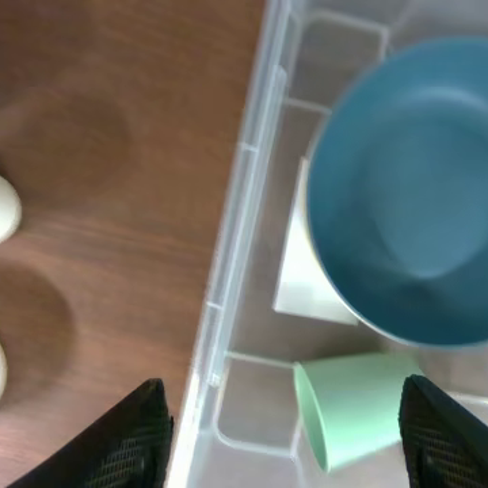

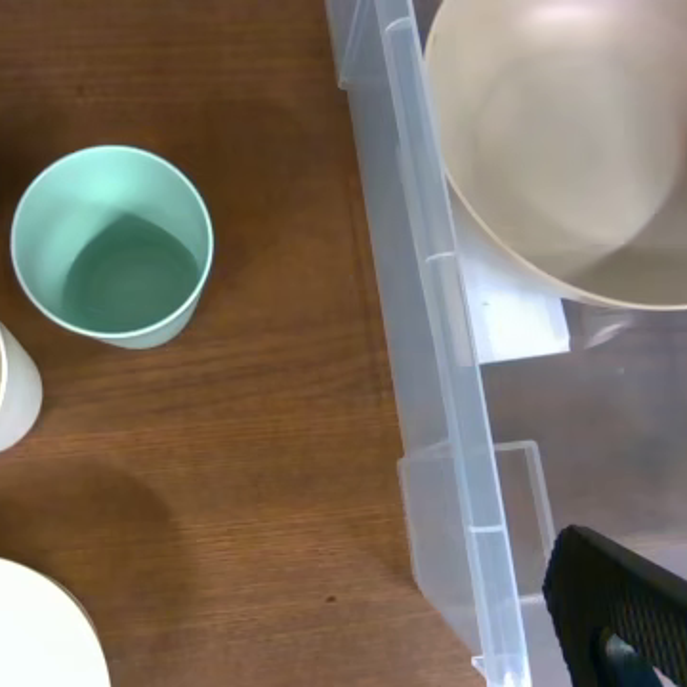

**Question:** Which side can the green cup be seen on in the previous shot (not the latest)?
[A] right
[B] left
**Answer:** A

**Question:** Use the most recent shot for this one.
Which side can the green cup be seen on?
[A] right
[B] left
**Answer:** B

